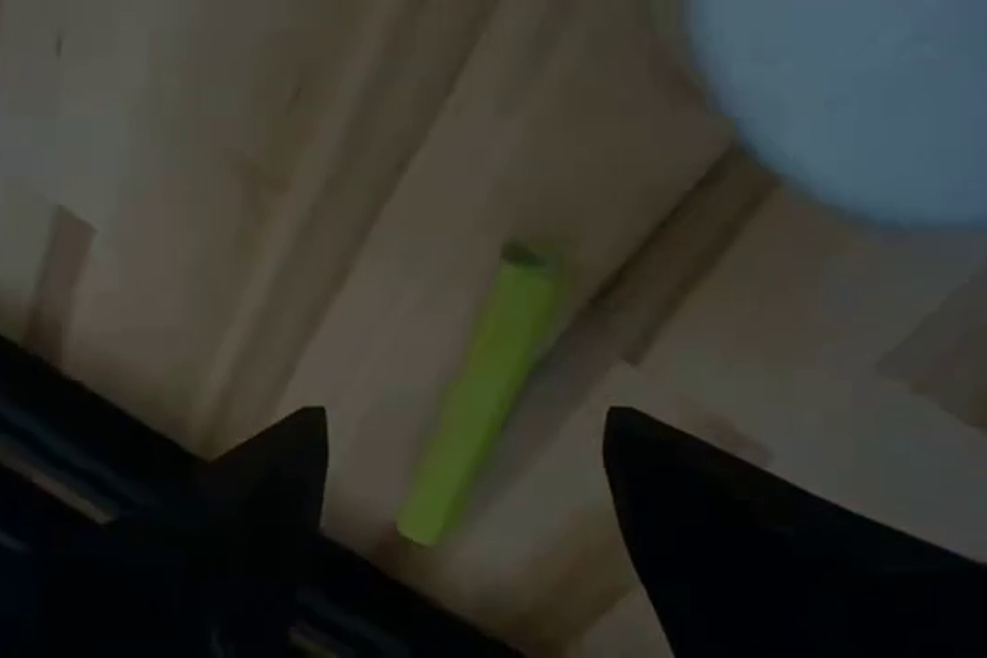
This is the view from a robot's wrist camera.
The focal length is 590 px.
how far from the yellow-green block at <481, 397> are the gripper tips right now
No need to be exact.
about 3 cm
